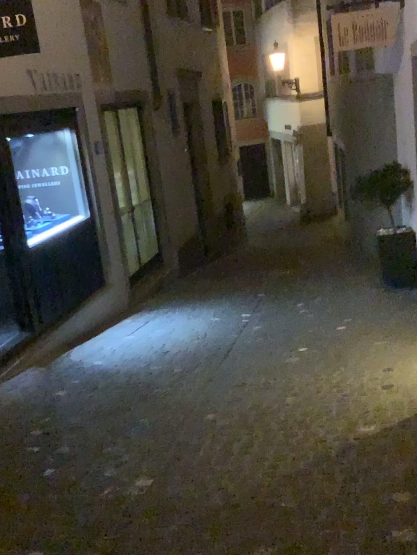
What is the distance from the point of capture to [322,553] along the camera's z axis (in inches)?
110

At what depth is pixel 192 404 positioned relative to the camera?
4838 millimetres

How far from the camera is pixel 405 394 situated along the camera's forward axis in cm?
431

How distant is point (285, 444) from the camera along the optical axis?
3.95m

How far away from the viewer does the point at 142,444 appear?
4.23 metres

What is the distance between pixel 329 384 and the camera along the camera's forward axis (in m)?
4.72
